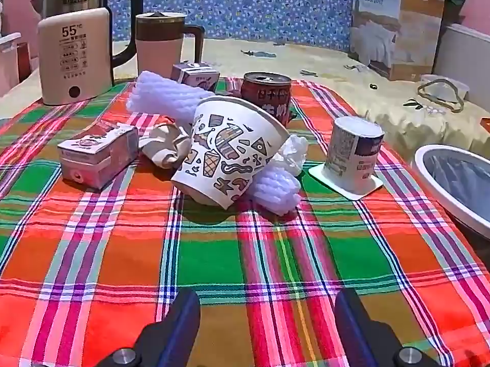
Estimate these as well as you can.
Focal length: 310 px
If someone blew on the kettle from the side facing away from the middle of the photo, which way would it drift in the image, left or right?
a: left
b: right
b: right
Suppose the image is mirrored top-to-bottom; is the kettle then positioned lower in it than the patterned paper cup?
a: no
b: yes
b: yes
To bring the pink mug horizontally closer to the patterned paper cup, is moving it rightward in the image the wrong way?
a: yes
b: no
b: no
For a time-of-flight sensor at the lens, would the patterned paper cup or the kettle return its echo later? Select the kettle or the patterned paper cup.
a: the patterned paper cup
b: the kettle
b: the kettle
With view-space z negative in front of the camera, would the pink mug or the patterned paper cup have a z of smaller magnitude? Select the patterned paper cup or the pink mug.
a: the patterned paper cup
b: the pink mug
a: the patterned paper cup
Suppose the pink mug leans over sideways onto the patterned paper cup. Which side of the pink mug should be propped, right or left, camera's view?
a: left
b: right
b: right
